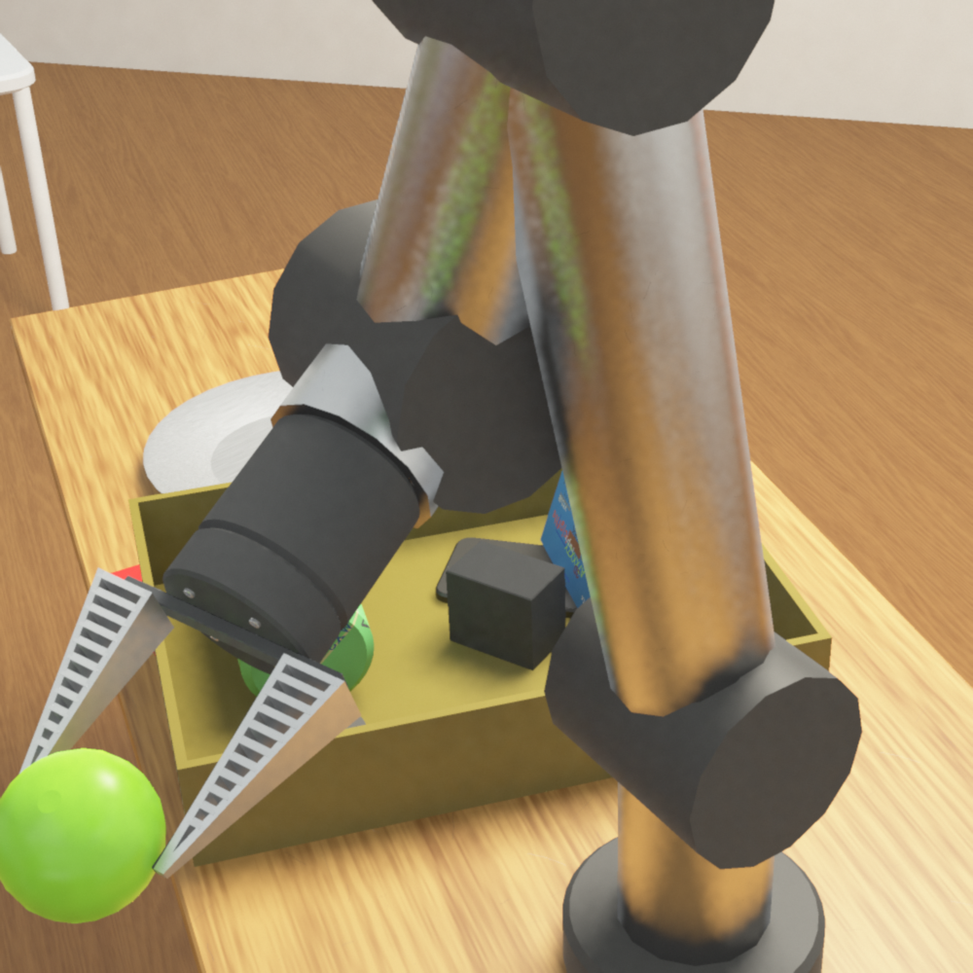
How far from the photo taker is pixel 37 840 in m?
0.642

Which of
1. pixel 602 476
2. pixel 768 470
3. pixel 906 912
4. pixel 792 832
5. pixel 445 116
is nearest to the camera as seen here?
pixel 445 116

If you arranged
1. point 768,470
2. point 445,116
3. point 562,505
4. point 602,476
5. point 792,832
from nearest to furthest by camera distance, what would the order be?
point 445,116
point 602,476
point 792,832
point 562,505
point 768,470

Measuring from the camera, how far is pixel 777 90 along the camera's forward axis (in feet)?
12.342

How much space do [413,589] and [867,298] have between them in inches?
76.50

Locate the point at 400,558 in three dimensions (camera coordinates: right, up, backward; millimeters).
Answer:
(-63, -53, -1285)

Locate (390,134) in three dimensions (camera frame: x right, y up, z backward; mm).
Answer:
(-207, 761, -3772)

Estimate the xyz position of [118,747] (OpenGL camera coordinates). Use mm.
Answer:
(-437, -310, -2072)

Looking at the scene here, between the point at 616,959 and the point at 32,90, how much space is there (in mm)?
3592

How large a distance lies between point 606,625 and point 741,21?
297 mm

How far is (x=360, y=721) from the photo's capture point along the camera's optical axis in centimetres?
109.8

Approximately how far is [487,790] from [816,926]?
0.738 ft

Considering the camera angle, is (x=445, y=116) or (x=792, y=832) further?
(x=792, y=832)

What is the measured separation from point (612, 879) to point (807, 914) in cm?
10.6

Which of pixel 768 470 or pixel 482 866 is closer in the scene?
pixel 482 866

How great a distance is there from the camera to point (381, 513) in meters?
0.724

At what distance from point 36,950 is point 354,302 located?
125.9cm

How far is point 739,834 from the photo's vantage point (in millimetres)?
826

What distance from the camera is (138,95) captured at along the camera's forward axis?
4.048 m

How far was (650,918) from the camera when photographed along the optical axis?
2.940ft

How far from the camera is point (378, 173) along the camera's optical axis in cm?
358.4

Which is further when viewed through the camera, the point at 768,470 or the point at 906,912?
the point at 768,470

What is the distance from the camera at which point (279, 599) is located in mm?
693
